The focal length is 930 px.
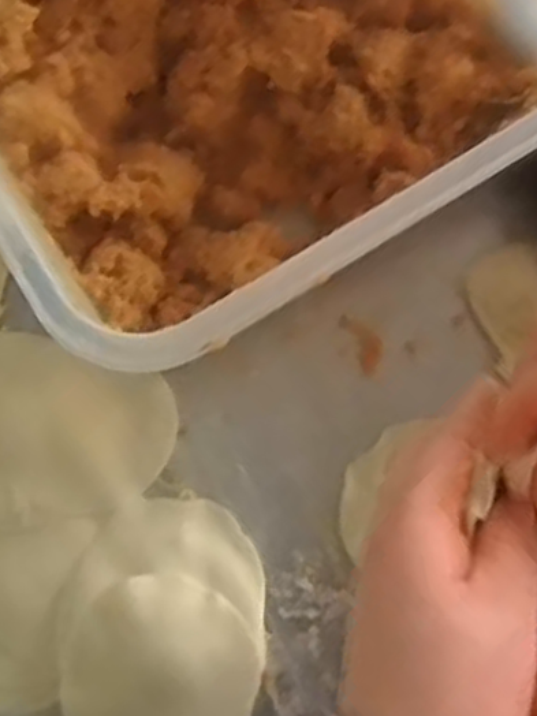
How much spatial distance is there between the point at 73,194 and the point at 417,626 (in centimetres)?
25.8

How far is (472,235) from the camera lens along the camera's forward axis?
0.502 metres

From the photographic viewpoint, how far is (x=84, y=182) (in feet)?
1.434

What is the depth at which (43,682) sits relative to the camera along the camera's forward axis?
0.436 metres

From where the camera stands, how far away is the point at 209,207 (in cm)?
47.0

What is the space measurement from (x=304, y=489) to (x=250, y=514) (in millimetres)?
28

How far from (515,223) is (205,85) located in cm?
19.5

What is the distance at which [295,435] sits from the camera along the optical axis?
47.2cm

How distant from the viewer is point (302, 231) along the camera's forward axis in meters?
0.490

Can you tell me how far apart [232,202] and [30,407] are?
0.462 feet

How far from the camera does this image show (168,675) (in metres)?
0.427

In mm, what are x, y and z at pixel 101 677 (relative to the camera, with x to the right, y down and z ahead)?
(-71, 133, 430)

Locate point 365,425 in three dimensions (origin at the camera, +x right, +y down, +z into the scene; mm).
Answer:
(49, 31, 473)

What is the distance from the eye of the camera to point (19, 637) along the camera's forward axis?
0.441m

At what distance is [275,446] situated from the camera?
470 mm

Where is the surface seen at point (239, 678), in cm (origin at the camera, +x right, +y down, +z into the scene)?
(-1.2, 13.6, 43.5)
